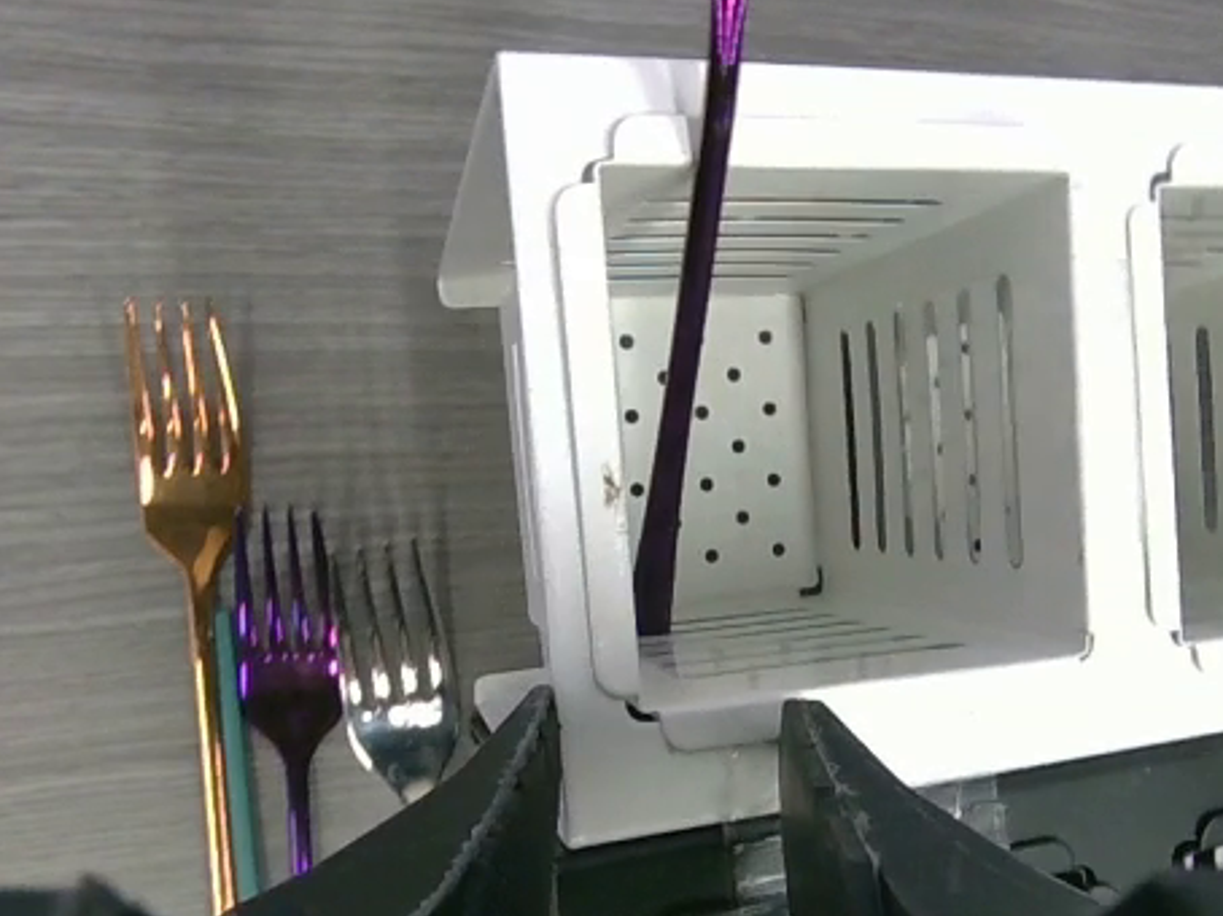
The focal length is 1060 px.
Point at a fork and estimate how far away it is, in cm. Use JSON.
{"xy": [289, 677], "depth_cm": 25.1}
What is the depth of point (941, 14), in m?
0.298
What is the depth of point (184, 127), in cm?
24.1
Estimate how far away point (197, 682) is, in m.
0.245
